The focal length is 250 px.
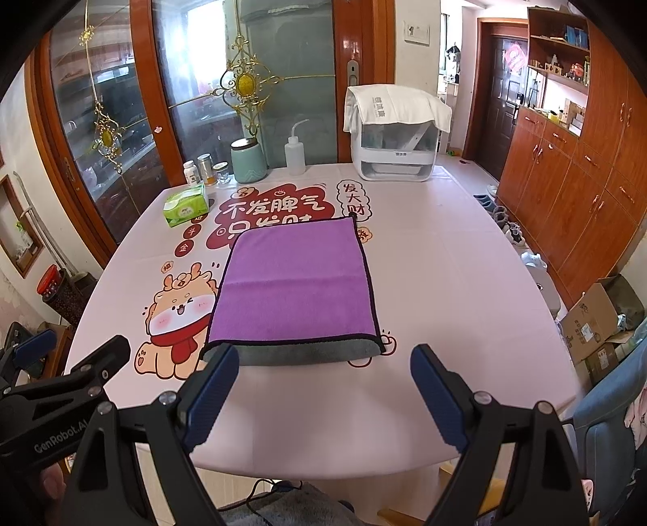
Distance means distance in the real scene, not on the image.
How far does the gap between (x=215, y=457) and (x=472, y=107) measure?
378.7 cm

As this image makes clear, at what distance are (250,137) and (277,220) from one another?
14.40 inches

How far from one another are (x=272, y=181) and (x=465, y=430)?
82.0cm

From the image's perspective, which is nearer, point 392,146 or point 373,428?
point 373,428

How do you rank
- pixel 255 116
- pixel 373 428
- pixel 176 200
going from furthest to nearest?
pixel 255 116, pixel 176 200, pixel 373 428

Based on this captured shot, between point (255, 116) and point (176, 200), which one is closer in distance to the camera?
point (176, 200)

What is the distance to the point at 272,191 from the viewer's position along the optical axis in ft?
2.329

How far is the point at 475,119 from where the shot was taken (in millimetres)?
2286

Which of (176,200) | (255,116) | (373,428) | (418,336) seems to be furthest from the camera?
(255,116)

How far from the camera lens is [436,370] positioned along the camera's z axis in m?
0.092

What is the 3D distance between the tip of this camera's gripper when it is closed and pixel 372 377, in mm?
252

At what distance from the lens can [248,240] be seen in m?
0.553

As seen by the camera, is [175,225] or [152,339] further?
[175,225]

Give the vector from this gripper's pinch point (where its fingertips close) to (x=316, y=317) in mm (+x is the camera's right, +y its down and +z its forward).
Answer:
(-15, 30, 284)

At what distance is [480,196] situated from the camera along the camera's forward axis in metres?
2.016

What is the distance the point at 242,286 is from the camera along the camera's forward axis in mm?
464

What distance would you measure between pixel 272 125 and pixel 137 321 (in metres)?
0.747

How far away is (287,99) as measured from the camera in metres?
0.672

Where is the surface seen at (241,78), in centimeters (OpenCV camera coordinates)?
(-27.3, -65.5, 57.9)

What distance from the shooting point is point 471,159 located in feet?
8.964

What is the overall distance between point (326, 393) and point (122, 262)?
67.1 centimetres

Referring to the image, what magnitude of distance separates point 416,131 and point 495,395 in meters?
0.678

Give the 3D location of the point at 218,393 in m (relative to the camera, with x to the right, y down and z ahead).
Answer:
(-0.045, 0.049, 0.089)

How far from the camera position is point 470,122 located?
2.355 metres

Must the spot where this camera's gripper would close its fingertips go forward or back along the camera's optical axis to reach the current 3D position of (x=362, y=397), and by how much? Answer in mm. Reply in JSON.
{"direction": "forward", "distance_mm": 195}

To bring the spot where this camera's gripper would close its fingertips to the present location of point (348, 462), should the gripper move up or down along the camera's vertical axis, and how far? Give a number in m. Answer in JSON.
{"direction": "down", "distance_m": 0.210}

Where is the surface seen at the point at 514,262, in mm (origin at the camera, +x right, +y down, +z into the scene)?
(472, -39, 479)
